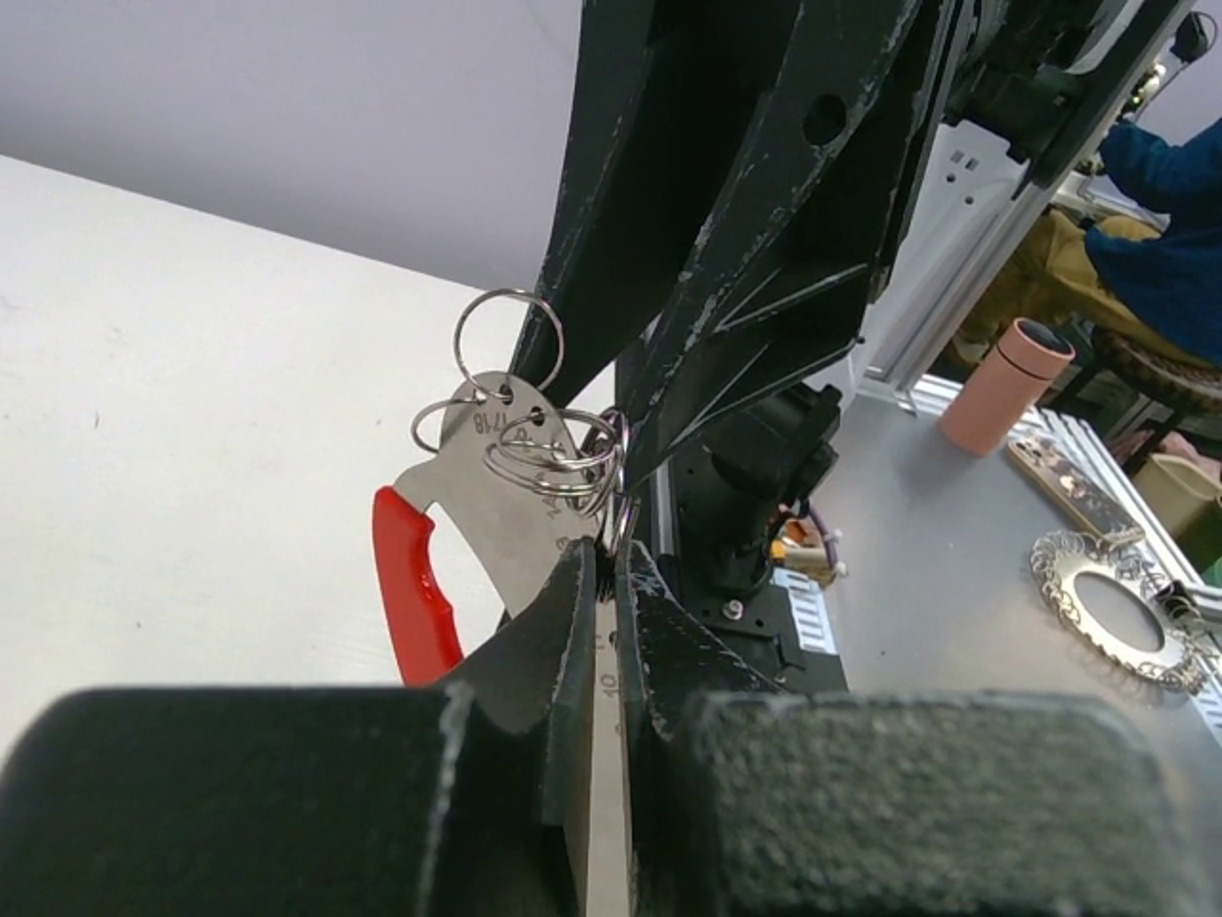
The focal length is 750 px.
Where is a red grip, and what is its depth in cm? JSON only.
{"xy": [417, 610], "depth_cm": 19.6}
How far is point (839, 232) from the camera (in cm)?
17.4
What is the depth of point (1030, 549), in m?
0.693
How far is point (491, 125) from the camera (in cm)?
66.6
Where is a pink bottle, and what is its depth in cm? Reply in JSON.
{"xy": [1028, 358], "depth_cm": 71.2}
